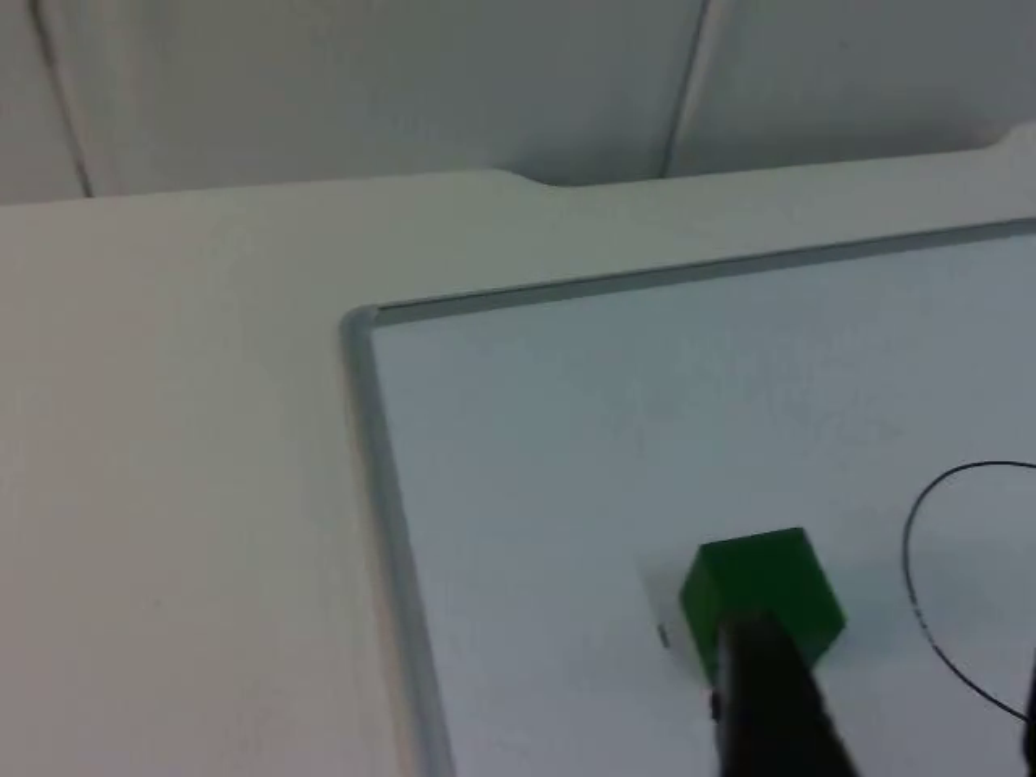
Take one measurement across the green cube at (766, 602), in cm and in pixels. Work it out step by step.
Real size ≈ 7.0 cm
Endpoints: (684, 617), (832, 591)
Apparent size = √((832 - 684)² + (617 - 591)²) = 150 px
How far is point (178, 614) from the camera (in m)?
0.452
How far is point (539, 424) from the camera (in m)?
0.537
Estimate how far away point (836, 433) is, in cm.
54.8
